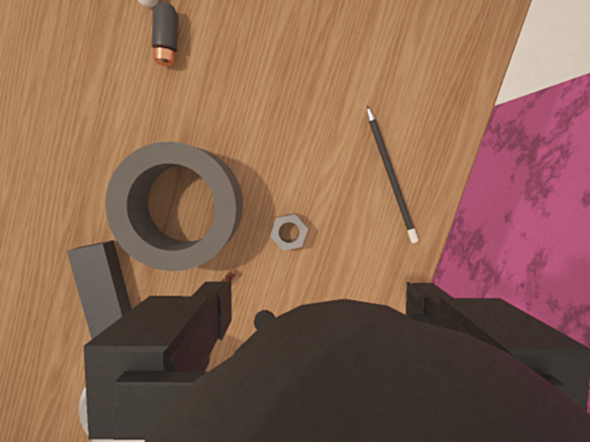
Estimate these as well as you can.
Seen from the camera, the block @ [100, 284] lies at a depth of 35.6 cm.
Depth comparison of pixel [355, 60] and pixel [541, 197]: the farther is pixel [541, 197].
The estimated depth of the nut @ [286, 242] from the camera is 35.7 cm.
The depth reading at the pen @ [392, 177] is 36.0 cm.
